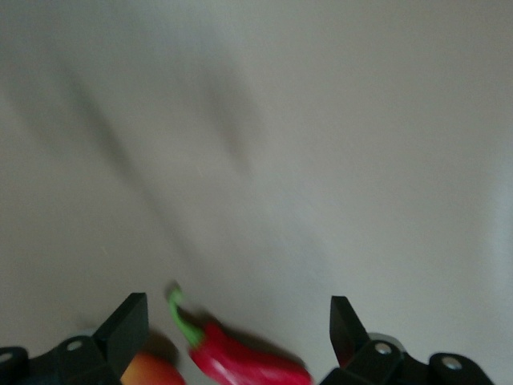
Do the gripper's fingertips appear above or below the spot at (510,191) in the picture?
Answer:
Below
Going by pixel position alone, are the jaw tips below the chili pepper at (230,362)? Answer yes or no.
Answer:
No
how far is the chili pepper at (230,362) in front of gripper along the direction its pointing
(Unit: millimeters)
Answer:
101 mm
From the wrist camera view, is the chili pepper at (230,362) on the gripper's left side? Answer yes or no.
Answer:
Yes
